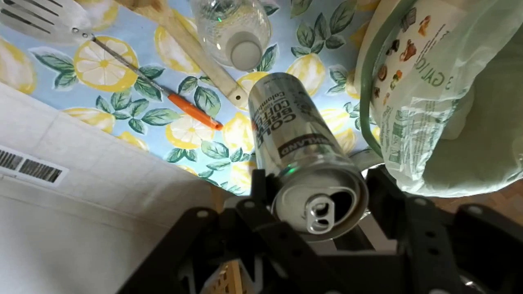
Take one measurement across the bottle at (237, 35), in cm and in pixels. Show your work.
True size ~ 6.6 cm
Opposite edges: (198, 35), (271, 35)
Apparent size = 271 - 198 = 73 px
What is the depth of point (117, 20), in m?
0.365
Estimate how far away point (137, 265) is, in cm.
156.6
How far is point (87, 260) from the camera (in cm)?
139.4
